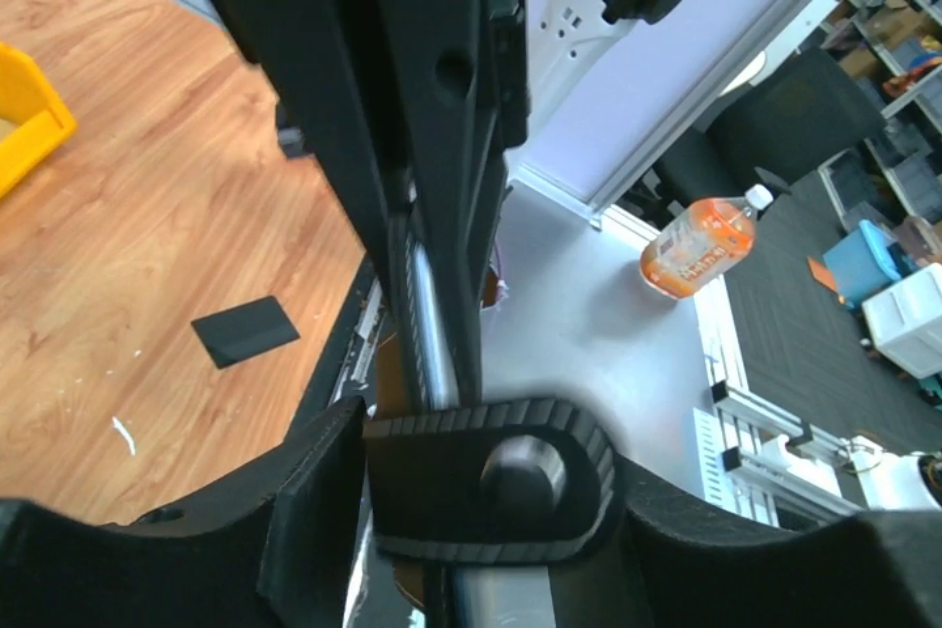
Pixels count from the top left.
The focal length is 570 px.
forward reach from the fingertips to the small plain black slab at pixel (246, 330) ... 9 in
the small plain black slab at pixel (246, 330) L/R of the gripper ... left
